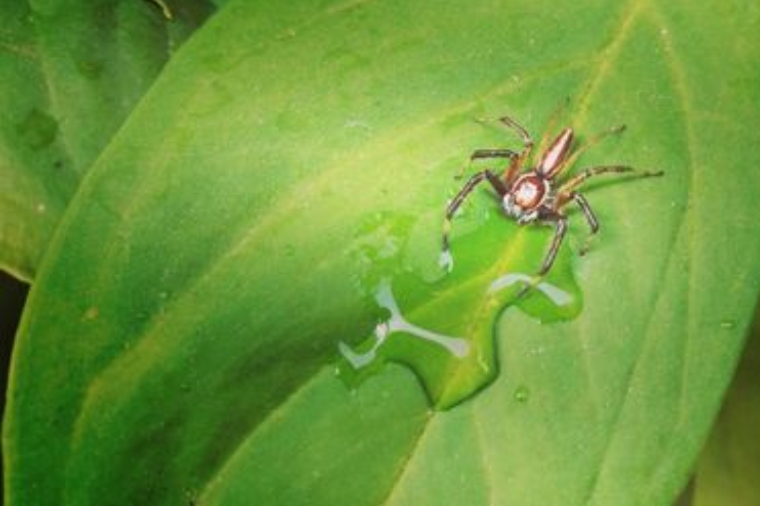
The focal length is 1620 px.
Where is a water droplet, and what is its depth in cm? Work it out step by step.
Pixel: (451, 300)
Edge pixels: (339, 345), (570, 255)
Apparent size = √((570 − 339)² + (345 − 255)²) = 248 px
Real size ≈ 1.8 cm
Distance from the camera = focal length × real size / apparent size = 1620 × 1.8 / 248 = 11.8 cm
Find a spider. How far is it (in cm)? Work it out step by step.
Pixel: (539, 185)
Edge pixels: (449, 203), (660, 171)
Apparent size = √((660 − 449)² + (203 − 171)²) = 213 px
Real size ≈ 1.7 cm
Distance from the camera = focal length × real size / apparent size = 1620 × 1.7 / 213 = 12.9 cm
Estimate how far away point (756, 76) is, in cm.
12.1
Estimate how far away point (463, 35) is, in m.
0.122
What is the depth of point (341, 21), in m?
0.120
